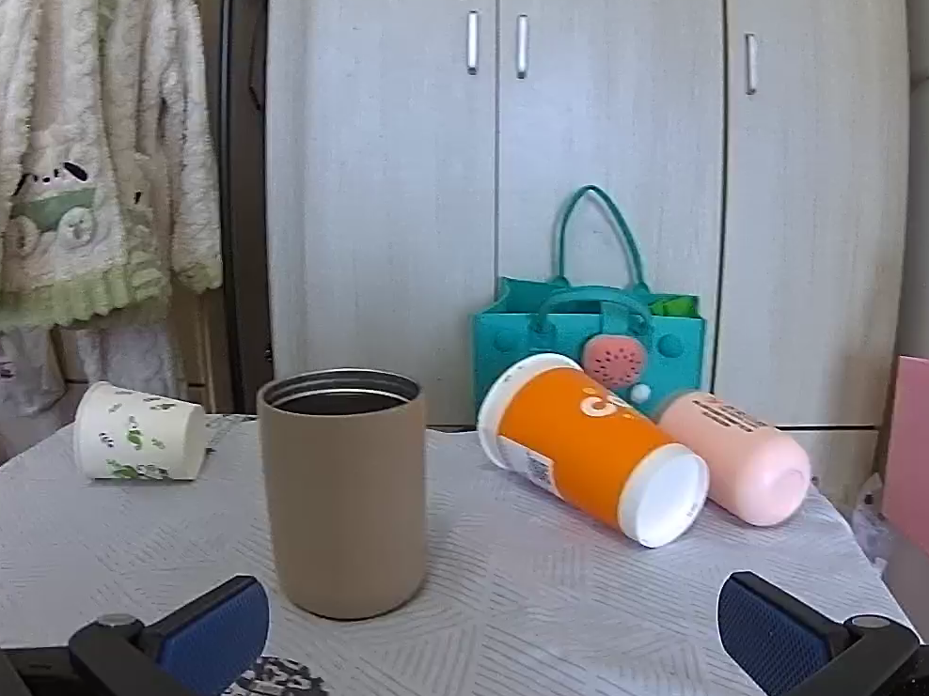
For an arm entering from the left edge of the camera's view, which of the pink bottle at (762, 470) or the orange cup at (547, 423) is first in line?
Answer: the orange cup
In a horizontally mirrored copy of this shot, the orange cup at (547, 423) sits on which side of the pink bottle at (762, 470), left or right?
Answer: right
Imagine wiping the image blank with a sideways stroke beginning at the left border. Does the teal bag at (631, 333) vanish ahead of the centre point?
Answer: no
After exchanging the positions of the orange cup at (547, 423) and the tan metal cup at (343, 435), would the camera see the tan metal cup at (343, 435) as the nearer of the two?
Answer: no
